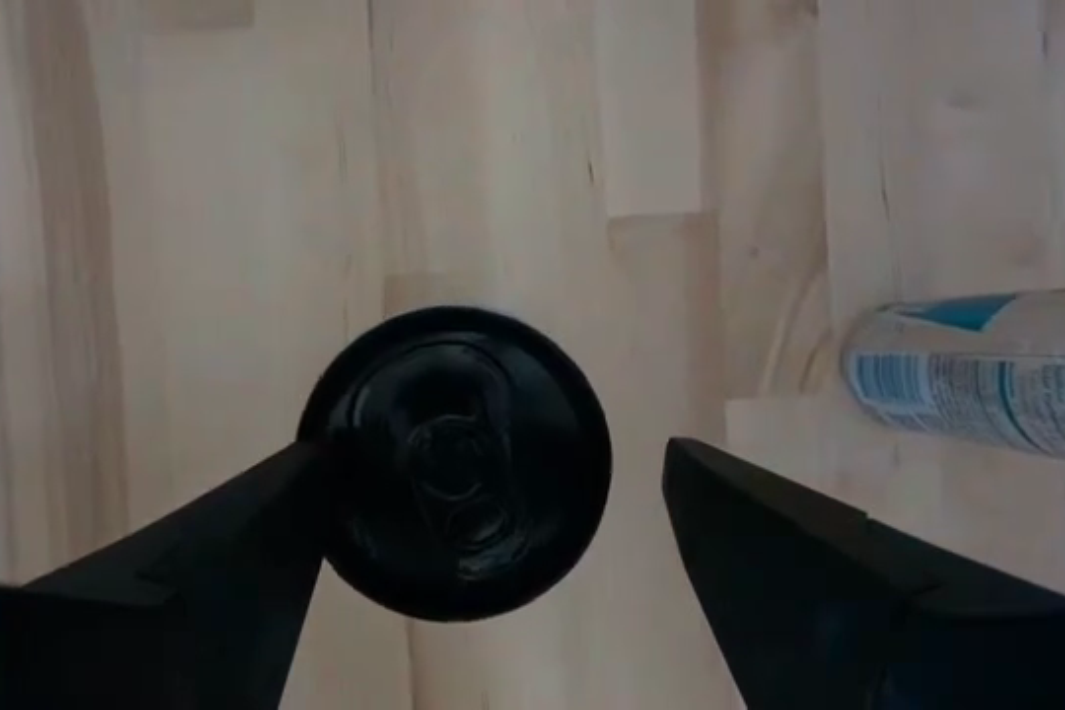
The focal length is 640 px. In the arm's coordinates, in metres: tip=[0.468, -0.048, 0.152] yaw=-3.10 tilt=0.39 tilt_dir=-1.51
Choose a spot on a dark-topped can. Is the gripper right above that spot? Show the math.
Dark-topped can: at (456, 464)
Going straight down, the gripper lands at: (511, 472)
Offset right in the picture ≈ -0.009 m
Offset up in the picture ≈ 0.001 m
Picture right, in the arm's axes = (cos(yaw), sin(yaw)) = (cos(-3.10), sin(-3.10)) = (-0.999, -0.042)
Picture up, in the arm's axes = (-sin(yaw), cos(yaw)) = (0.042, -0.999)
Move = offset right · picture right + offset up · picture up = -0.009 · (-0.999, -0.042) + 0.001 · (0.042, -0.999) = (0.009, -0.001) m
Target = tip + move = (0.468, -0.048) + (0.009, -0.001) = (0.477, -0.049) m
Length of the move = √(0.009² + (-0.001)²) = 0.009 m
Lined up (within 0.02 m)? 0.009 < 0.02, so yes
